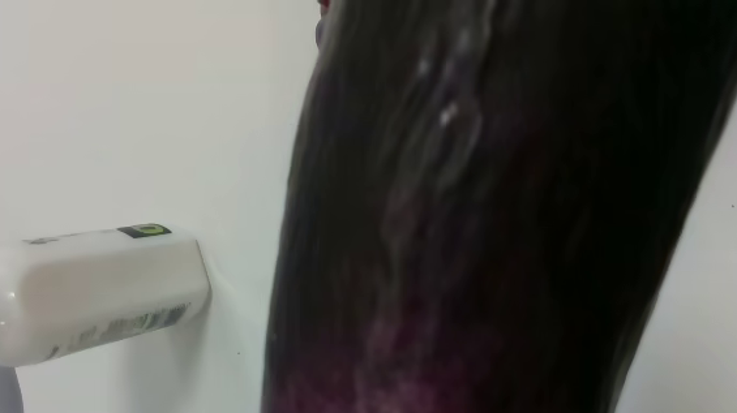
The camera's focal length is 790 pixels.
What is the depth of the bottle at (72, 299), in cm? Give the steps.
Actual size ≈ 5.1 cm
Opposite edges: (57, 237), (84, 349)
Size in pixels = √((84 − 57)² + (349 − 237)²) = 115 px
Depth = focal length × actual size ÷ size in pixels = 790 × 5.1 ÷ 115 = 35.0 cm
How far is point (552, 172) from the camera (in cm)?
6.7
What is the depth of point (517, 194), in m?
0.067
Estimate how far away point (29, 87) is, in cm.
45.8
